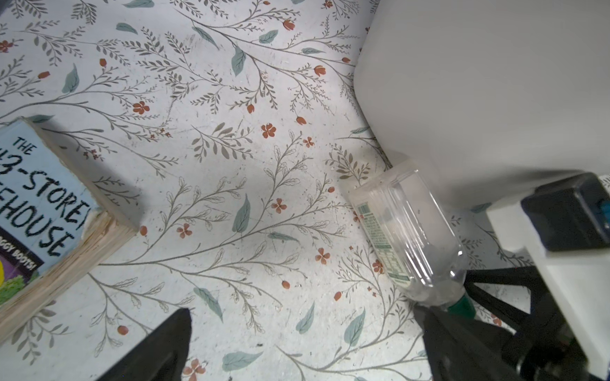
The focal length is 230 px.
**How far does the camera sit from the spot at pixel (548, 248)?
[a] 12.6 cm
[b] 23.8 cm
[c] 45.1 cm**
a

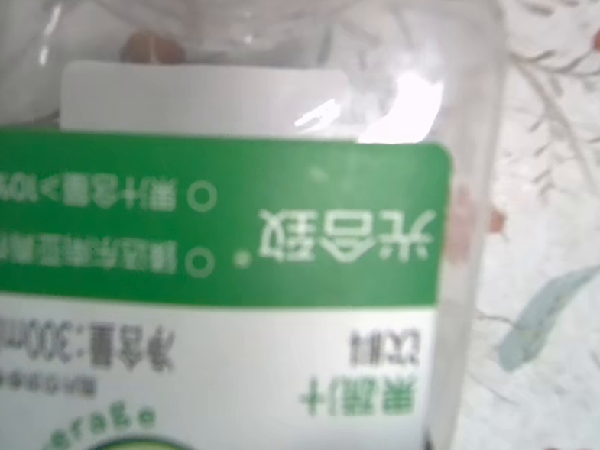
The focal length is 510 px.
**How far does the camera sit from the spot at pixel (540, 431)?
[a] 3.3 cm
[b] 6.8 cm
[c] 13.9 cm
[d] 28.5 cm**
c

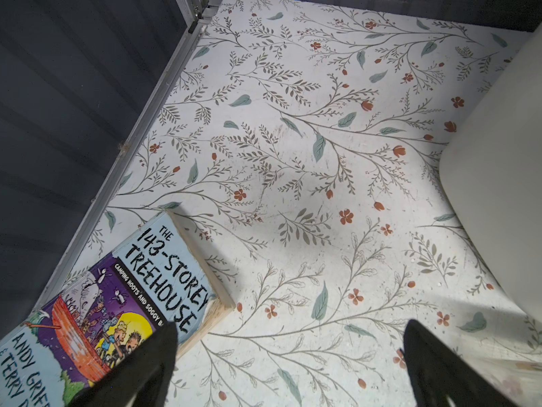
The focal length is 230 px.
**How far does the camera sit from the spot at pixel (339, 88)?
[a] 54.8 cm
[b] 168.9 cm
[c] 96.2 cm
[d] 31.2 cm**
d

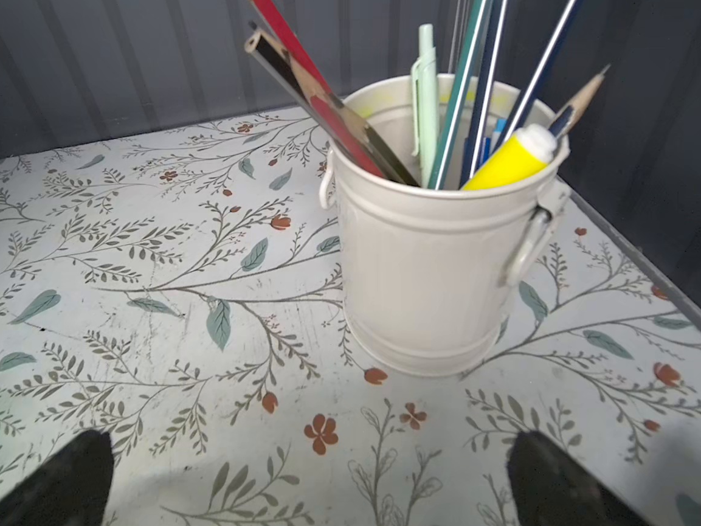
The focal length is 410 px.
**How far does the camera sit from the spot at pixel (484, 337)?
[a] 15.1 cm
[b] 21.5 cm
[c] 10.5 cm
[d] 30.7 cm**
b

